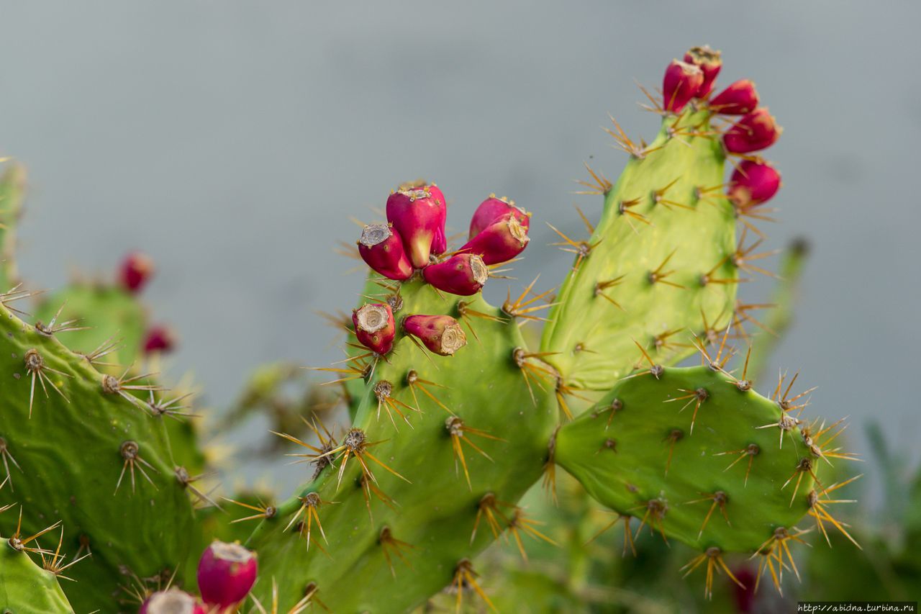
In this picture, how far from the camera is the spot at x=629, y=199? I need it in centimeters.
roughly 87.1 centimeters
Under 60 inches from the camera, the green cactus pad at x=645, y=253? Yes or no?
yes
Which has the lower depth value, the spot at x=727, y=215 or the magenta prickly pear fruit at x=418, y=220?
the magenta prickly pear fruit at x=418, y=220
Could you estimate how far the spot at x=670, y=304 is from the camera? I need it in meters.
roughly 0.905 meters
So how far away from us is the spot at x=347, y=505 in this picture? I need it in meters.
roughly 0.750 meters
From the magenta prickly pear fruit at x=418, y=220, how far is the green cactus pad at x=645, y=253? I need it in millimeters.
roughly 230 millimeters
